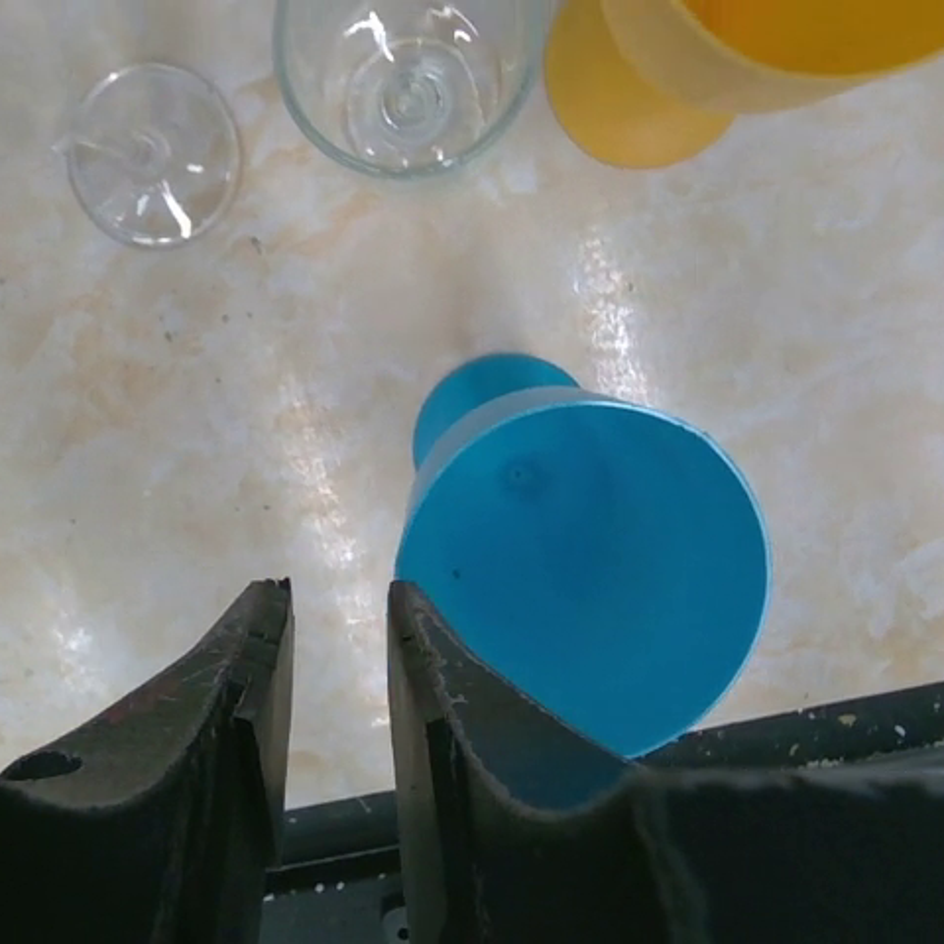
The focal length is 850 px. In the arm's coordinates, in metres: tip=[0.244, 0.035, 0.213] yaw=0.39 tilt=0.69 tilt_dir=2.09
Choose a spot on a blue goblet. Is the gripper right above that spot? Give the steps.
Blue goblet: pixel (587, 571)
Where the gripper would land: (395, 436)
Offset right in the image: about 0.060 m
Offset up in the image: about -0.022 m
Image right, in the arm's axes = (cos(yaw), sin(yaw)) = (cos(0.39), sin(0.39)) = (0.925, 0.380)
Image up, in the arm's axes = (-sin(yaw), cos(yaw)) = (-0.380, 0.925)
Move = offset right * image right + offset up * image up = 0.060 * (0.925, 0.380) + (-0.022) * (-0.380, 0.925) = (0.064, 0.002) m
Goal = tip + move = (0.244, 0.035) + (0.064, 0.002) = (0.308, 0.037) m
Distance to move = sqrt(0.064^2 + 0.002^2) = 0.064 m
Lined up (within 0.02 m)? 0.064 >= 0.02, so no
